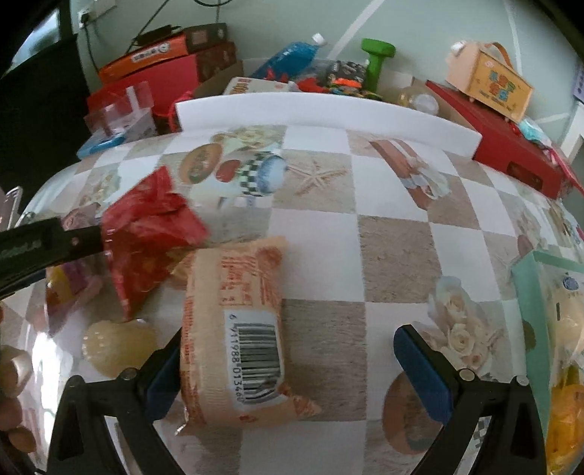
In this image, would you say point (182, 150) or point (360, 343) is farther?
point (182, 150)

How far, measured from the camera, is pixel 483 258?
0.458 ft

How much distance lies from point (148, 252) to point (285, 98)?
0.701ft

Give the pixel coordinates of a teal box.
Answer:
[533, 292]

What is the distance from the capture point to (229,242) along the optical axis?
14.7cm

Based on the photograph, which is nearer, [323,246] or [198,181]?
[323,246]

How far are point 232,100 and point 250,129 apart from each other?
0.059m

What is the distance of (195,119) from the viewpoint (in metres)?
0.248

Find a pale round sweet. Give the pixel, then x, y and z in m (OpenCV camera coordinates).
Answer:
(118,345), at (-0.081, 0.048, 0.076)

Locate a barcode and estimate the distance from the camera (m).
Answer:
(235, 323), 0.082 m

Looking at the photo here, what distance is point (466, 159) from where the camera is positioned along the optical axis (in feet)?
0.707

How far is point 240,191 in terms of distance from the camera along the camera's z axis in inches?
6.74

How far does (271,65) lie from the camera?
14.61 inches

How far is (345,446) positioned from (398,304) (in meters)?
0.086

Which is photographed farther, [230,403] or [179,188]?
[179,188]

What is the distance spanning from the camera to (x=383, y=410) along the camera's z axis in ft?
0.284

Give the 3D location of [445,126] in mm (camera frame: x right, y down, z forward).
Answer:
(190, -145, 219)

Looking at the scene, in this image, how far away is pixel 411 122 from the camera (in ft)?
0.743

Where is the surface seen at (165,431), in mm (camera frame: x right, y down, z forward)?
(-69, 100, 76)
